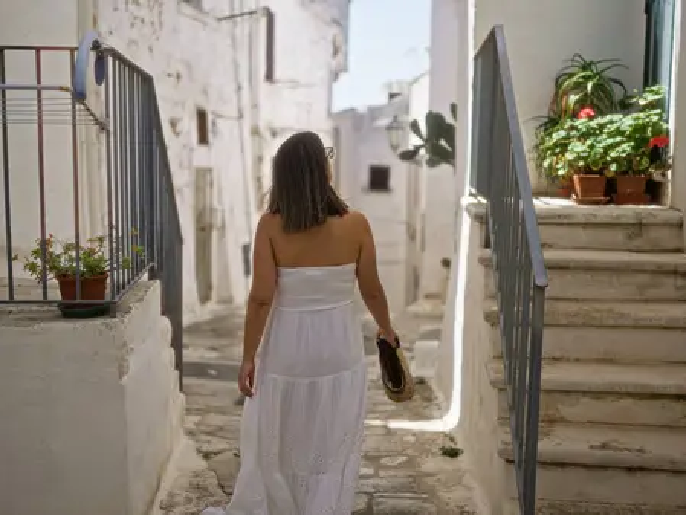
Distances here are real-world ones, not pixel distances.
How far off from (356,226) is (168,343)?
5.06 feet

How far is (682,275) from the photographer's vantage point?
3.75 meters

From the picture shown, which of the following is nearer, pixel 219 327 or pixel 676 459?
pixel 676 459

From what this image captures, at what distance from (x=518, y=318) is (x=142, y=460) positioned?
1483 mm

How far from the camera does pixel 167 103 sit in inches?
377

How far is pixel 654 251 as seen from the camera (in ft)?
13.1

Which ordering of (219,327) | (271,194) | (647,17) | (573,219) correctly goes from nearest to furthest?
1. (271,194)
2. (573,219)
3. (647,17)
4. (219,327)

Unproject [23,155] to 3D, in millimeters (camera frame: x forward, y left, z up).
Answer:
(4245, 1611, 517)

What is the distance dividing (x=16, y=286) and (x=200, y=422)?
147 cm

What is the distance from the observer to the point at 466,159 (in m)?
4.99

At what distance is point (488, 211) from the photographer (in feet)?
12.8

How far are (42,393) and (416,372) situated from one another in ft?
12.6

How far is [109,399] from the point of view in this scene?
2.82 m

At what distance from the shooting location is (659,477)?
10.0ft

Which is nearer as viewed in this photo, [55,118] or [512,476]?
[512,476]

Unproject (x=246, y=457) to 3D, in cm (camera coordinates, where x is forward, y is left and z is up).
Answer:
(295, 34, -70)

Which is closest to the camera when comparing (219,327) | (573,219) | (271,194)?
(271,194)

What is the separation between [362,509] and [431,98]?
10.7 metres

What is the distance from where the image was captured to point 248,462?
9.69ft

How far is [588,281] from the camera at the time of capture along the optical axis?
3801mm

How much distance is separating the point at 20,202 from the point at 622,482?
3.08 meters

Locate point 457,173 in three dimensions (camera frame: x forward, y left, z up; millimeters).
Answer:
(5496, -742, 545)

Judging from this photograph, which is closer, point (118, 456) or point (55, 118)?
point (118, 456)
